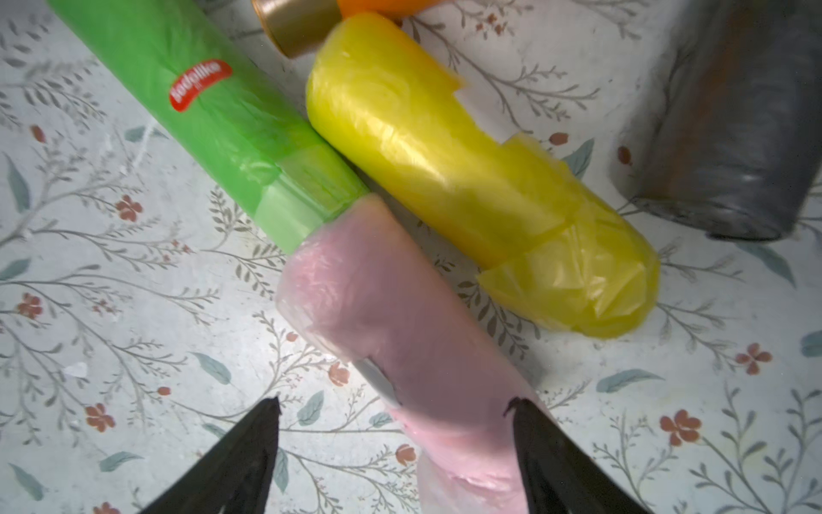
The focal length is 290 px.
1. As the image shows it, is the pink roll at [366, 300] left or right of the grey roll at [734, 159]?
left
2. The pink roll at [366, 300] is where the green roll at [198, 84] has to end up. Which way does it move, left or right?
right
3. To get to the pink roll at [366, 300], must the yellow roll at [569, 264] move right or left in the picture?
left
